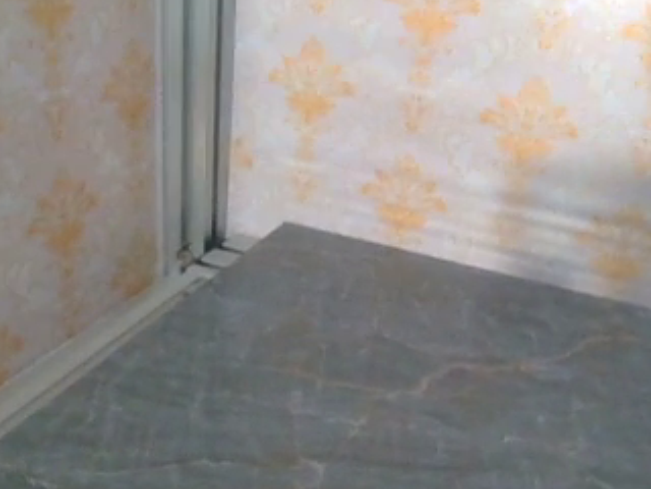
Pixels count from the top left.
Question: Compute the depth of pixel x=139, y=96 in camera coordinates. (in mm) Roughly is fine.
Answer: 513 millimetres.

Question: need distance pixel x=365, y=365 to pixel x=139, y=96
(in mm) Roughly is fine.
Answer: 232 millimetres.

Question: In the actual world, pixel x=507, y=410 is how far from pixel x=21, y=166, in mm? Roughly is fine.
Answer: 277 millimetres.

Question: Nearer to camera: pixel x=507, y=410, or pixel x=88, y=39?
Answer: Pixel x=507, y=410.

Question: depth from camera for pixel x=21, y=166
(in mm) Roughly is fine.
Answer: 427 millimetres.

